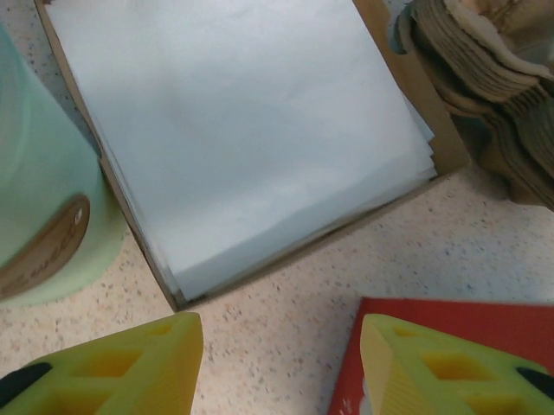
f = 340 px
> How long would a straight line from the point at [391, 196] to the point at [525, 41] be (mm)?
159 mm
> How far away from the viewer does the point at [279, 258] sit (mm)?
198 mm
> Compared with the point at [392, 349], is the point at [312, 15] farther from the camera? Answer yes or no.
yes
